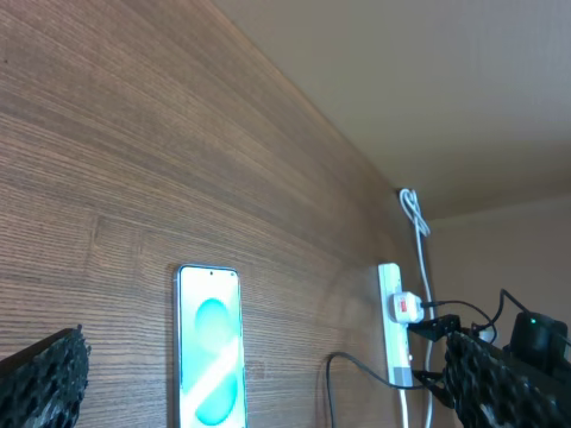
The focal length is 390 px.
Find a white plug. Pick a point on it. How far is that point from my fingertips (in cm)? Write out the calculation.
Where the fingertips would meet: at (270, 351), depth: about 9.5 cm
White plug: at (407, 302), depth: about 63.0 cm
Ahead = object depth - fingertip depth = 63.0 - 9.5 = 53.5 cm
Right of the fingertips: about 21.9 cm
Down from the fingertips: about 10.9 cm
Straight-line distance = sqrt(ahead^2 + right^2 + down^2) = sqrt(53.5^2 + 21.9^2 + 10.9^2) = 58.8 cm
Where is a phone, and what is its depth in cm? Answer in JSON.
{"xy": [211, 397], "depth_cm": 28.9}
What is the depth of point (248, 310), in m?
0.361
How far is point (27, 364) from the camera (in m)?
0.073
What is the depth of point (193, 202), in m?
0.334
